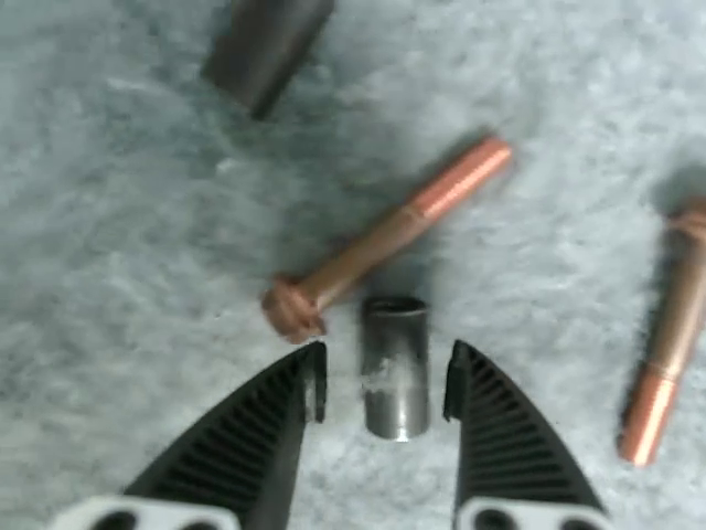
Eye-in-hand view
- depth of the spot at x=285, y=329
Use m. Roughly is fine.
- About 0.13 metres from the camera.
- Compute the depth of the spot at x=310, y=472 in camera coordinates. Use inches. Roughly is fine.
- Around 6 inches.
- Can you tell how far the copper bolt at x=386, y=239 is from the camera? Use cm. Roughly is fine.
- Close to 12 centimetres.
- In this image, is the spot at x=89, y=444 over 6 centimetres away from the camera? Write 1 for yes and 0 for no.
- 1
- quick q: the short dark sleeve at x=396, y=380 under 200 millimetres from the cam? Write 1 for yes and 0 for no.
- 1
